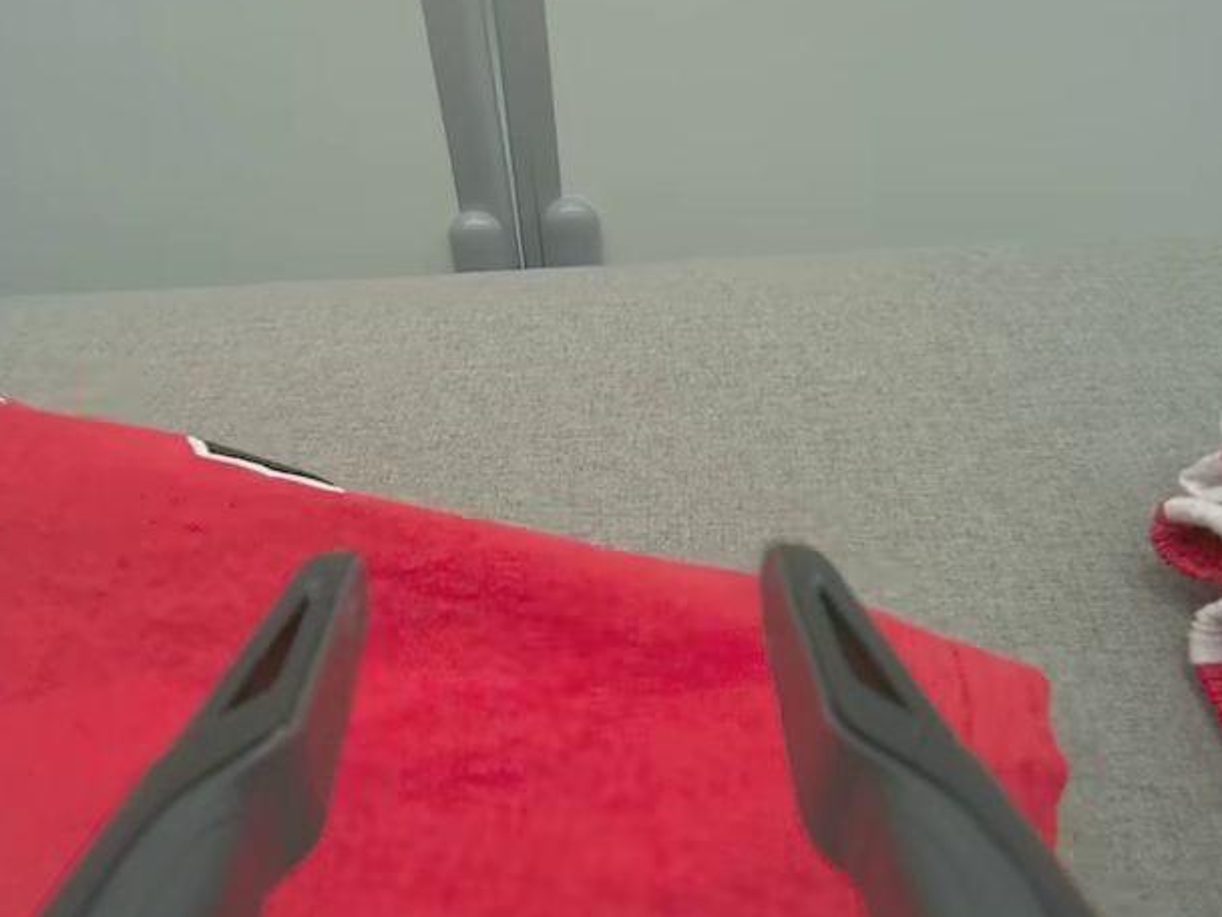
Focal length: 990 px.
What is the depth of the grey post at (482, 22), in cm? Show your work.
Actual span ≈ 7.0 cm
Edge pixels: (424, 31), (545, 13)
Span in pixels = √((545 - 424)² + (31 - 13)²) = 122 px
Depth = focal length × actual span / span in pixels = 990 × 7.0 / 122 = 56.8 cm
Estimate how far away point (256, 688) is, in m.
0.09
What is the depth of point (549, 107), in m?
0.59
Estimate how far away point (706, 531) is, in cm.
26.0
